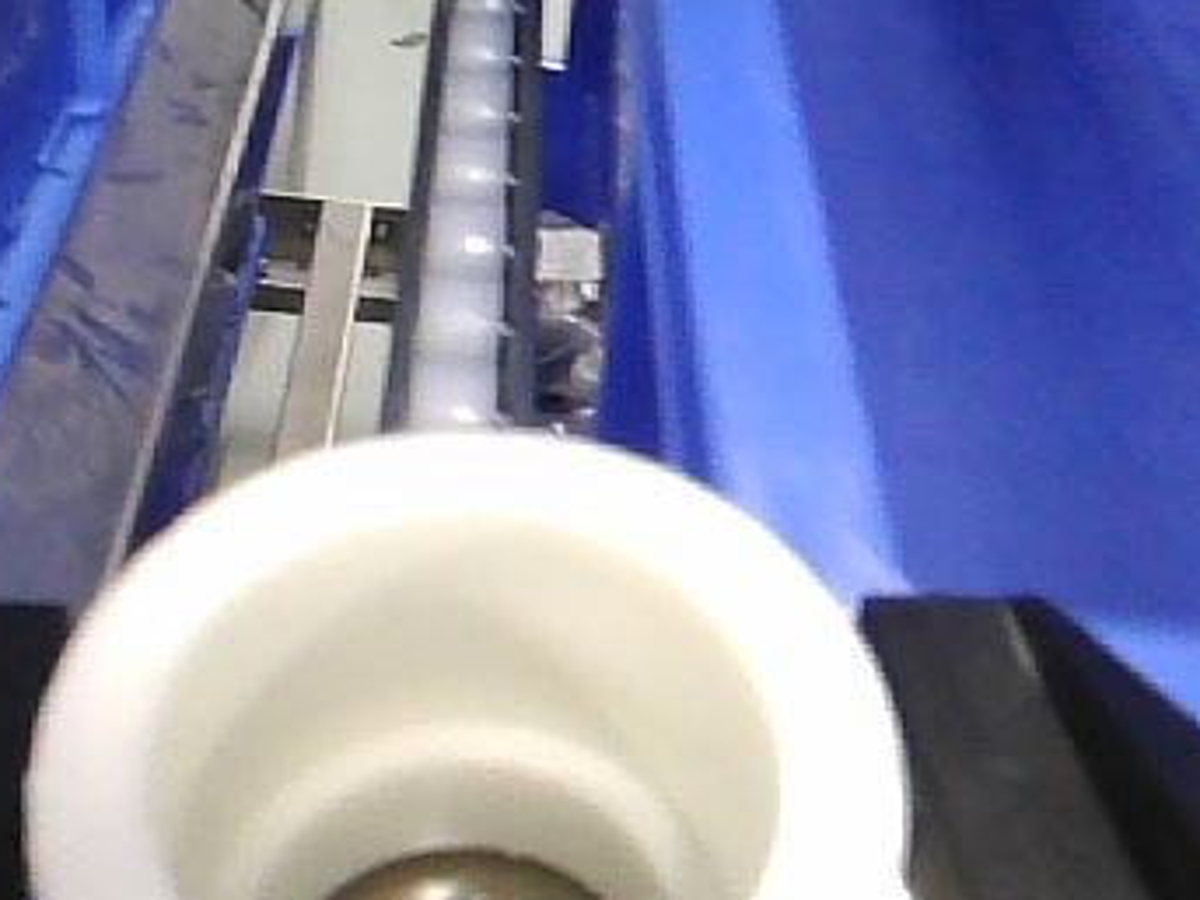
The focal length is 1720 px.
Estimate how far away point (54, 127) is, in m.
0.493
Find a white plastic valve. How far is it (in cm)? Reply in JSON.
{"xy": [533, 649], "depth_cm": 10.1}
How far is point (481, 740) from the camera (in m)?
0.104
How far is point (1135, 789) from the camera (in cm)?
8.7
